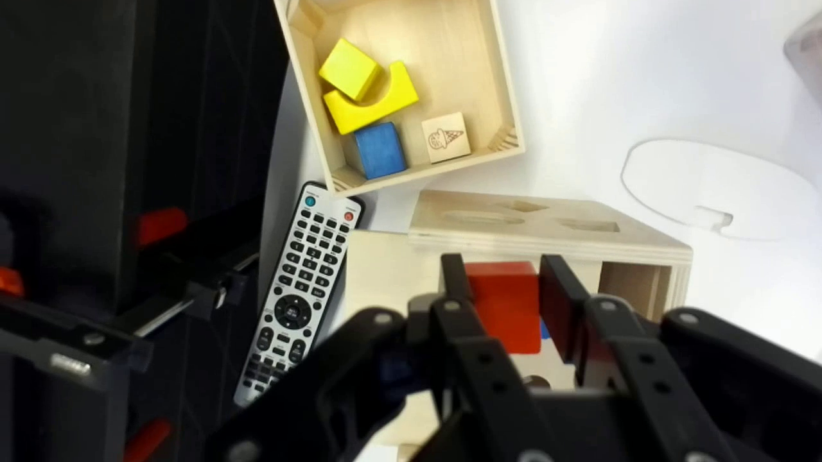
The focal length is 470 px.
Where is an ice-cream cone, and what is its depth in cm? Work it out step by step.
Location: (449, 136)
Edge pixels: (427, 142), (467, 132)
Span in the image = sqrt((467 - 427)^2 + (142 - 132)^2) = 41 px
Actual span: about 2.9 cm
Depth = focal length * actual span / span in the image = 470 * 2.9 / 41 = 33.2 cm
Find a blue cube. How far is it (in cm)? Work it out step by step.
Location: (380, 150)
Edge pixels: (357, 155), (401, 144)
Span in the image = sqrt((401 - 357)^2 + (155 - 144)^2) = 45 px
Actual span: about 3.4 cm
Depth = focal length * actual span / span in the image = 470 * 3.4 / 45 = 35.5 cm
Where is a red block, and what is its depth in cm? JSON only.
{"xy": [505, 320], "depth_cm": 16.3}
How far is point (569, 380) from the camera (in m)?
0.259
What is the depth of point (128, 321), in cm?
24.6
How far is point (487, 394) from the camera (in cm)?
8.6
